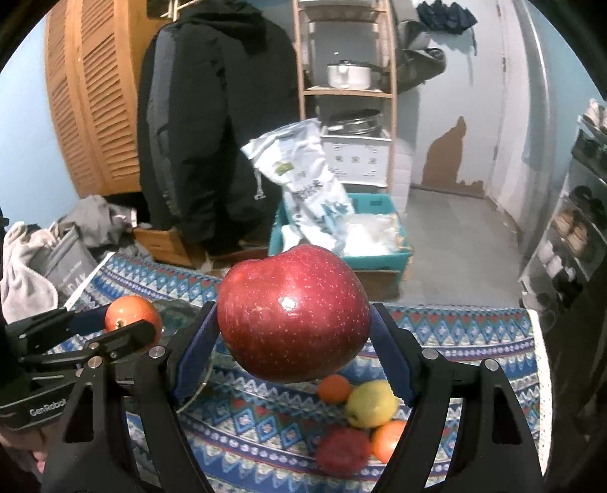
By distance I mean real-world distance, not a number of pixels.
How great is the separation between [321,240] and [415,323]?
321 mm

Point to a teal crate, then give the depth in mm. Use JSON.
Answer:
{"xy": [379, 258], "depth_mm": 520}

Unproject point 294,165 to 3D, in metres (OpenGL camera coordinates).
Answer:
(0.002, 0.201, -0.568)

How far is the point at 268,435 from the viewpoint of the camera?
0.793 feet

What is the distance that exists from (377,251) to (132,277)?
631mm

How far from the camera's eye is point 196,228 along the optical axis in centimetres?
65.1

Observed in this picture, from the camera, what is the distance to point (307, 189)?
0.590m

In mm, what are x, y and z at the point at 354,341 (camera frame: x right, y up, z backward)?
(25, -40, -89)

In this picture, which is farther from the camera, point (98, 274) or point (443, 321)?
point (98, 274)

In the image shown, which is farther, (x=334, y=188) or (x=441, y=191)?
(x=441, y=191)

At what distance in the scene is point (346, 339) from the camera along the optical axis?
0.086 metres

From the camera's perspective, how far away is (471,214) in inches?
47.38

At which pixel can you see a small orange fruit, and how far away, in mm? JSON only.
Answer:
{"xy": [334, 389], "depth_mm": 269}

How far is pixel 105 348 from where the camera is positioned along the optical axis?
9.4 cm

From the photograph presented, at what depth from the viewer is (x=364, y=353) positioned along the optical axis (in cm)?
34.0

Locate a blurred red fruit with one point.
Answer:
[343,451]

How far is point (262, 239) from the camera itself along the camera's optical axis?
0.939 metres

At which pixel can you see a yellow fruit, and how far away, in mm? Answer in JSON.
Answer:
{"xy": [372, 404], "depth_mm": 233}

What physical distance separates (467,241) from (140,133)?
5.048 feet

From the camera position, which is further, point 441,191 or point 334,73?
point 441,191

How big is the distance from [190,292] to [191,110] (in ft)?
1.447

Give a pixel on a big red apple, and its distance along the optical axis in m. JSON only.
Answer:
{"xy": [294, 315], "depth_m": 0.081}
